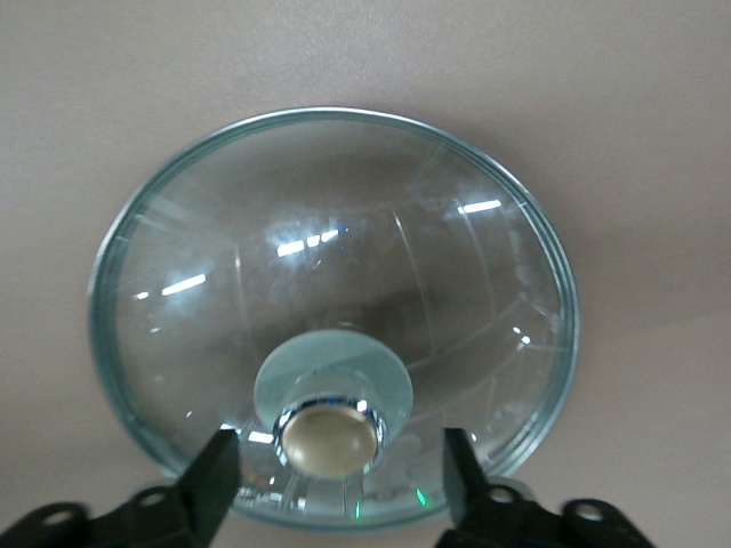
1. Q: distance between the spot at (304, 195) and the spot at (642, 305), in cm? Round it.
Approximately 17cm.
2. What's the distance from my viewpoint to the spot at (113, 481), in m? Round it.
Approximately 0.26m.
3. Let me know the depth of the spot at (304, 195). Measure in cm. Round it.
Approximately 20cm.
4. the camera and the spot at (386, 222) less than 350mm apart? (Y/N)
Y.
